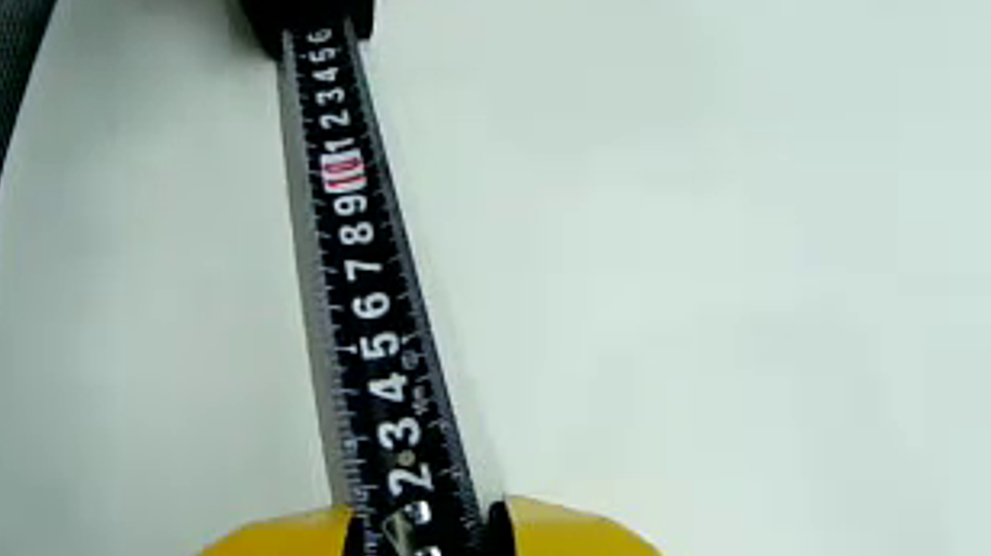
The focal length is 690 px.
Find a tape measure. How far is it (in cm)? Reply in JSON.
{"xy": [387, 409], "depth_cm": 13.5}
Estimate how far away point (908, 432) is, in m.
0.12
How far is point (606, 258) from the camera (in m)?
0.16
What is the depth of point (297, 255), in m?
0.17
